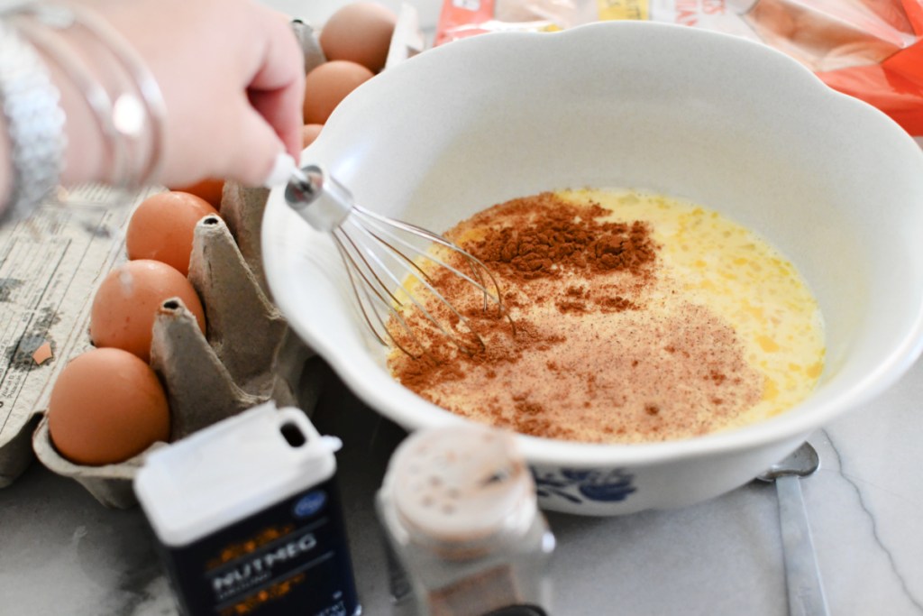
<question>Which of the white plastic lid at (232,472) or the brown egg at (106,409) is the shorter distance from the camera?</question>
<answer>Closer: the white plastic lid</answer>
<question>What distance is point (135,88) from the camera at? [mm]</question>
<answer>Close to 382 millimetres.</answer>
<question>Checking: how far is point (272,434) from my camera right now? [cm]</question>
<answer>Looks like 40.2 centimetres.</answer>
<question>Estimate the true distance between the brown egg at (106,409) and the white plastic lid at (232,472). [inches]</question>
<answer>Just about 3.3 inches.</answer>
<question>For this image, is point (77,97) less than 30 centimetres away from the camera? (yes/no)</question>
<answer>no</answer>
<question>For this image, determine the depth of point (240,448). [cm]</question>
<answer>39.9 centimetres, roughly.</answer>
